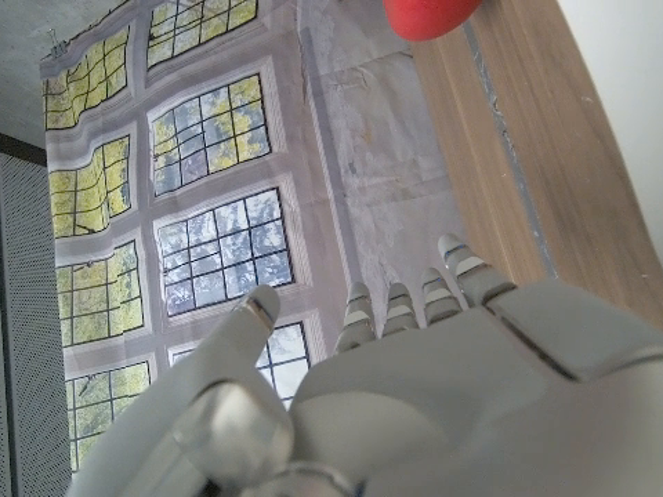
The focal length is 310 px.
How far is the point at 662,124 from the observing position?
0.294ft

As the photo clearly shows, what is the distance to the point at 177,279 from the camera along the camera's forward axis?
0.606m

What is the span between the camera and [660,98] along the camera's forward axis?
88mm

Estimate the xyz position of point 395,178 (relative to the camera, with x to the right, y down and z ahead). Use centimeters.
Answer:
(11.1, -10.9, 51.9)

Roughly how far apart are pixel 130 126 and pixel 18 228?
961 millimetres

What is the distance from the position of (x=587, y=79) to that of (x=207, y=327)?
0.584 m

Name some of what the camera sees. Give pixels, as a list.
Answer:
- red apple [433,14]

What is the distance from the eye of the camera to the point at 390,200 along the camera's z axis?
1.689ft

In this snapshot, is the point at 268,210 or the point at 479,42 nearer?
the point at 479,42

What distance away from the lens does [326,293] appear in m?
0.512

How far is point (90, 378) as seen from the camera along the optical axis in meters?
0.657

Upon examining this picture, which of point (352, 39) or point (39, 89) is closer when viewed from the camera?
point (352, 39)

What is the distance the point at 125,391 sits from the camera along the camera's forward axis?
635 mm

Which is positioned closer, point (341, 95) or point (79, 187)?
point (341, 95)

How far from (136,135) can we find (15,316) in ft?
3.210

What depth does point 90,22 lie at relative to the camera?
888 mm

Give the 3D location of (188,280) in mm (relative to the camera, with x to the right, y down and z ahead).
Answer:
(-265, 57, 597)

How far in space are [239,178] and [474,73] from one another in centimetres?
43.5
